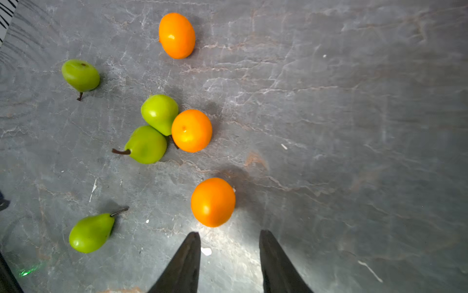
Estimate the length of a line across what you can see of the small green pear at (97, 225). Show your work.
Real size ≈ 2.7 cm
Endpoints: (85, 217), (109, 234)
Apparent size = sqrt((109 - 85)^2 + (234 - 217)^2) = 29 px
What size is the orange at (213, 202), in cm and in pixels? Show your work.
Real size ≈ 3.1 cm
Endpoints: (193, 192), (232, 211)
Apparent size = sqrt((232 - 193)^2 + (211 - 192)^2) = 43 px
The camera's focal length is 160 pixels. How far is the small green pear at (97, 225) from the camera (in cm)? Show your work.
Distance from the camera = focal length * real size / apparent size = 160 * 2.7 / 29 = 14.9 cm
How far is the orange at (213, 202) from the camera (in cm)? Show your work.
Distance from the camera = focal length * real size / apparent size = 160 * 3.1 / 43 = 11.5 cm
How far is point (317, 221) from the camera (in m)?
0.117
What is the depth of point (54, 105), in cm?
22.2
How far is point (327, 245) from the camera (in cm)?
11.4
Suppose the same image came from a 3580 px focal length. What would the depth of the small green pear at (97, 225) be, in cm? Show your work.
Distance from the camera = focal length * real size / apparent size = 3580 * 2.7 / 29 = 333.3 cm
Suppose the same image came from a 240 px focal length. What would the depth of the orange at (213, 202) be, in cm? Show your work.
Distance from the camera = focal length * real size / apparent size = 240 * 3.1 / 43 = 17.3 cm
